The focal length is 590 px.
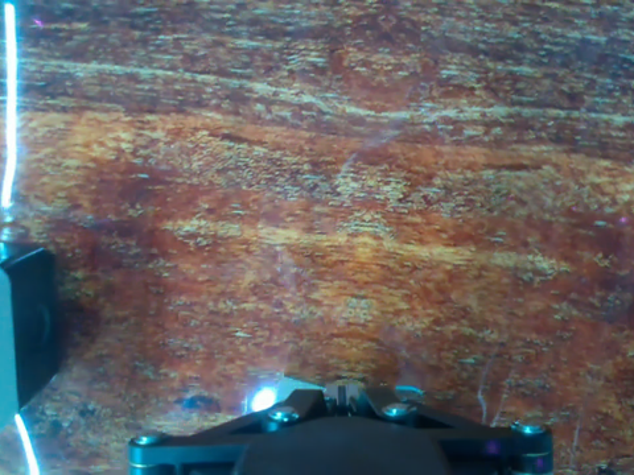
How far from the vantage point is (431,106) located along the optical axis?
0.261 metres

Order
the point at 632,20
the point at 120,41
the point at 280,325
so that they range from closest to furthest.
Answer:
1. the point at 632,20
2. the point at 120,41
3. the point at 280,325

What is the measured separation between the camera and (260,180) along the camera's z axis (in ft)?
0.908

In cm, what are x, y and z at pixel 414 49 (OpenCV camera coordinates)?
(4.2, -8.2, 25.6)

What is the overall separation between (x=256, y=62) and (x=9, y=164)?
125 mm

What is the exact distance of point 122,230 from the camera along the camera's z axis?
0.945 feet

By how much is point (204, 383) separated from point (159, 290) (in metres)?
0.052

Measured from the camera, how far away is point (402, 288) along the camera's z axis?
0.282m

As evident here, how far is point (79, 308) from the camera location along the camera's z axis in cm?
30.0

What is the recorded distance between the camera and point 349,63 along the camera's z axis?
0.857 feet

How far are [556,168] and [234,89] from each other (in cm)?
14.8

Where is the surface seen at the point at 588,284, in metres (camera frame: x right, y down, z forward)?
(0.126, 0.022, 0.272)

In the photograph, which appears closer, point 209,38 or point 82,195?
point 209,38

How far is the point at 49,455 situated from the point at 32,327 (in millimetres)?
82

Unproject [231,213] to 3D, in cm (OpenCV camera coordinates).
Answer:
(-4.0, -1.1, 28.2)

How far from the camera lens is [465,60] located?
255 millimetres

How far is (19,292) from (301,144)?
0.456 feet

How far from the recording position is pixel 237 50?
0.264m

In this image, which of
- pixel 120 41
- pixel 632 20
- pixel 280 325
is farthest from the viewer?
pixel 280 325

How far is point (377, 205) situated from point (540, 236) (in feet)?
0.251

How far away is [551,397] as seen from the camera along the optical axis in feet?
0.941
